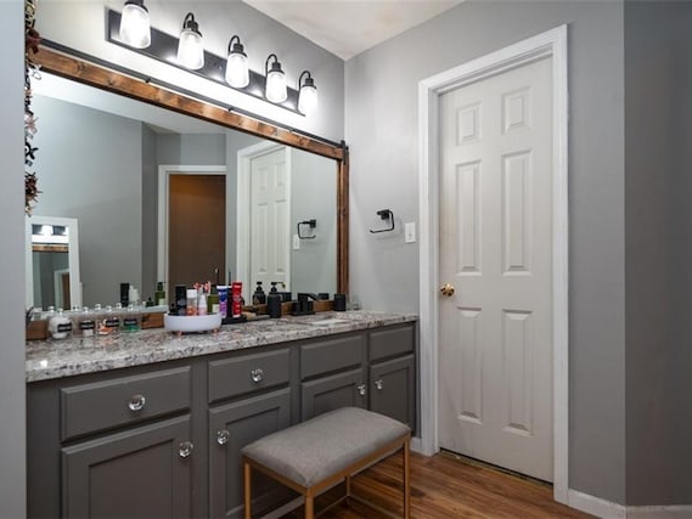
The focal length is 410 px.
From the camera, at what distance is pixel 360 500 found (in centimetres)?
190

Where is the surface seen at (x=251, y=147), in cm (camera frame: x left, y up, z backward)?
(53, 62, -226)

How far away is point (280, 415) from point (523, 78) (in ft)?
6.64

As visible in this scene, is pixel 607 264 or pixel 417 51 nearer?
pixel 607 264

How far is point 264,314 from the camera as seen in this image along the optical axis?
2275mm

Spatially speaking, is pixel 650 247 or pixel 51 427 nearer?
pixel 51 427

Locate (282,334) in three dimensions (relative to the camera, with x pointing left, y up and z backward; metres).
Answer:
(0.26, -0.31, -1.67)

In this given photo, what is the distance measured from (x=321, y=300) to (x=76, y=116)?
1.58m

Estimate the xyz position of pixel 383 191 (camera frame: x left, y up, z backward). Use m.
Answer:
(-0.24, 0.44, -2.60)

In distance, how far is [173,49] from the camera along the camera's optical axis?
6.22 ft

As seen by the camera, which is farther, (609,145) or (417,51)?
(417,51)

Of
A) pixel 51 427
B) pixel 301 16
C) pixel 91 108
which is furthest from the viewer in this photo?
pixel 301 16

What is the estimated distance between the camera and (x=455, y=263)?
2.37 meters

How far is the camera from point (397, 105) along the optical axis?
8.35 ft

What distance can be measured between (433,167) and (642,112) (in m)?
1.00

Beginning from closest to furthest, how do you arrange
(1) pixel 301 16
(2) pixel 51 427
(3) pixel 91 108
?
1. (2) pixel 51 427
2. (3) pixel 91 108
3. (1) pixel 301 16

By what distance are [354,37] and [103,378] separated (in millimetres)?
2352

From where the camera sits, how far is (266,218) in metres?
2.34

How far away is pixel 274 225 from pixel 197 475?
1.36 m

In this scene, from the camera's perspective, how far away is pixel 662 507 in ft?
5.61

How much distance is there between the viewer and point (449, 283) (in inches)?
94.4

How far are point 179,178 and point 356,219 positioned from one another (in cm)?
117

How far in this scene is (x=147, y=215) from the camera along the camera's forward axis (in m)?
1.88
